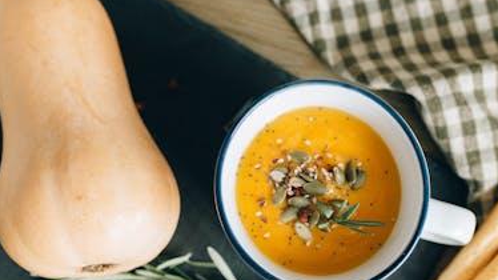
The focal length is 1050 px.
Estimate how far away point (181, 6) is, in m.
0.508
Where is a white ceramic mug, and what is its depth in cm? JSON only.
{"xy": [409, 171], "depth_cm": 46.1}
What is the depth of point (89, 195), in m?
0.441
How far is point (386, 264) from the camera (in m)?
0.450
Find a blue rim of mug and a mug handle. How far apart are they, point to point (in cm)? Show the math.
Blue rim of mug: pixel (248, 255), depth ≈ 44.6 cm
Mug handle: pixel (448, 224), depth ≈ 44.4 cm
Difference in the image plane ≈ 8.6 cm
Depth difference = 44.6 − 44.4 = 0.2 cm
Distance = √(difference in the image plane² + depth difference²) = √(8.6² + 0.2²) = 8.6 cm
